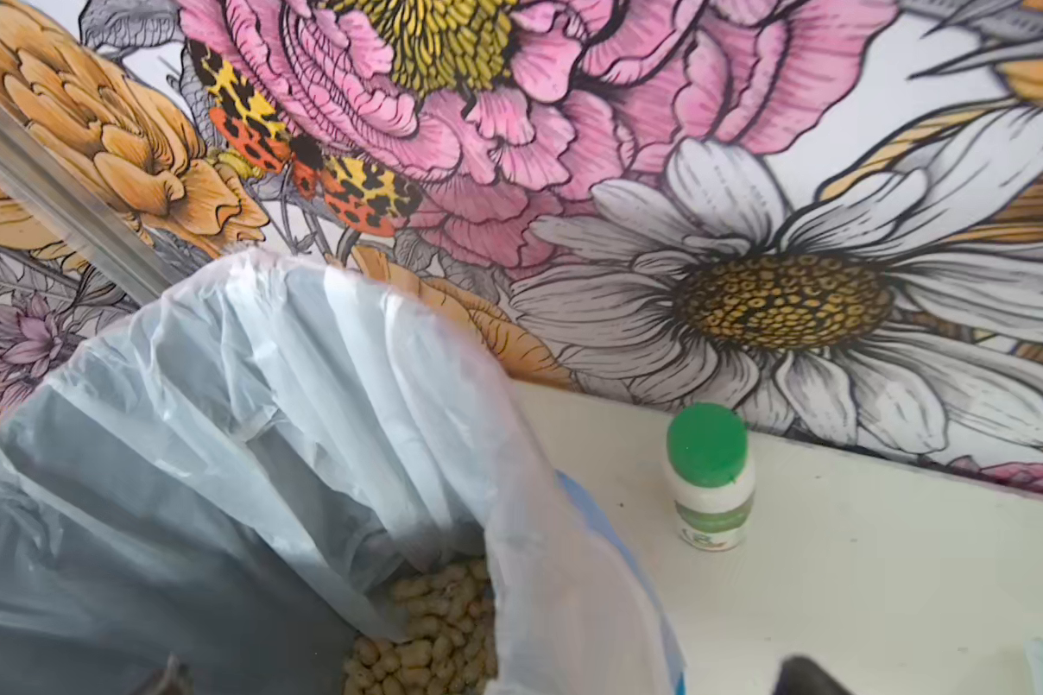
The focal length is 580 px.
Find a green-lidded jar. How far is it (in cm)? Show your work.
Pixel: (708, 446)
Opposite edges: (666, 477), (754, 477)
Span in the image = 754 − 666 = 88 px
Actual span ≈ 4.4 cm
Depth = focal length × actual span / span in the image = 580 × 4.4 / 88 = 29.0 cm
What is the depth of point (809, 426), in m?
0.39
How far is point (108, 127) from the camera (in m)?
0.44
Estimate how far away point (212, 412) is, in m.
0.26
